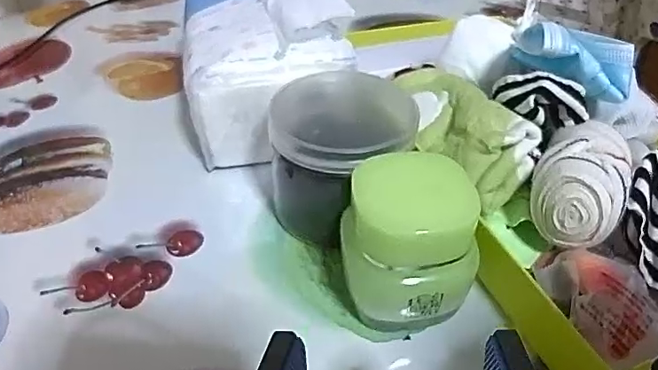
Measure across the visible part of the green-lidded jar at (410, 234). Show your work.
Physical size ≈ 7.3 cm
Endpoints: (410, 152), (410, 330)
Size in pixels = 330 - 152 = 178 px
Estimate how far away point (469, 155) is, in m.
0.25
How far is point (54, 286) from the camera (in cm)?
22.7
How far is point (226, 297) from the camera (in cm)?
23.6
